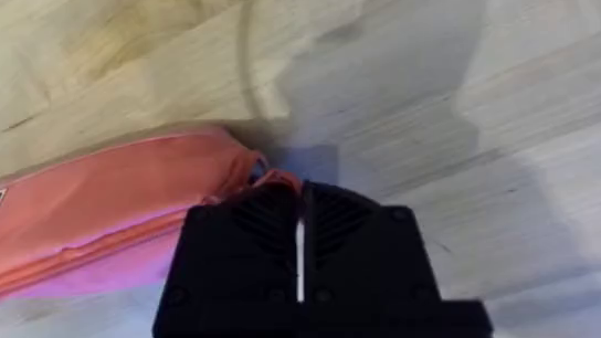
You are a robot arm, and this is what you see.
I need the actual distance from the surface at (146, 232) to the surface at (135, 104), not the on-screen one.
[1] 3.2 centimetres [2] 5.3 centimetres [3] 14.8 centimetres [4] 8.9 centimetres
4
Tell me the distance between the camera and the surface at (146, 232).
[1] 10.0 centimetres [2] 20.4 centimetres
2
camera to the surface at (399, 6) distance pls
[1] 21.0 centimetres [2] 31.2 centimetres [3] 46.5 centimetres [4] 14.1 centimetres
1
